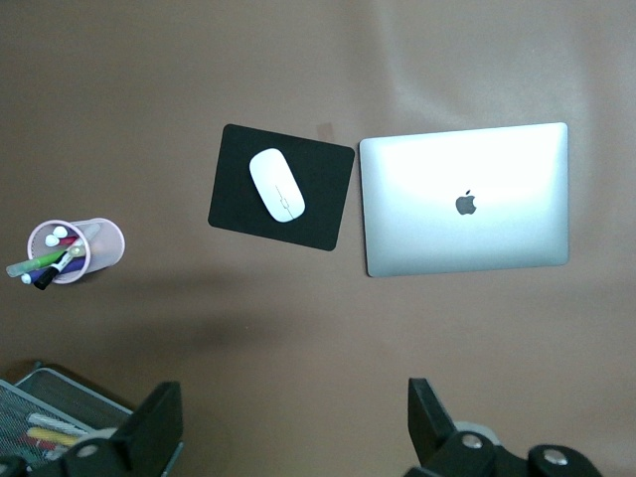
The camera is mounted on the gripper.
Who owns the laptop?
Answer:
I can't tell from the photo who owns it.
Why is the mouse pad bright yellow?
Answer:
It's black, not yellow.
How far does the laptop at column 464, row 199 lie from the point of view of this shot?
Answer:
The laptop at column 464, row 199 sits about 0.576 m away.
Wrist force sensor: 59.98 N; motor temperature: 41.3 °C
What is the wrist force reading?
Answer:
The wrist force sensor reads 59.98 N.
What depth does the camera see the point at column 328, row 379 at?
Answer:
0.631 m or so.
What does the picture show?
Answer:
A closed silver laptop, a white mouse on a black pad, a cup of markers and a mesh tray of pens on a brown surface, with black gripper parts at the bottom edge.
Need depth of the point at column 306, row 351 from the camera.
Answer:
Its depth is about 0.628 m.
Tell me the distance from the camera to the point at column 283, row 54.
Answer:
Roughly 0.574 m from the viewpoint.
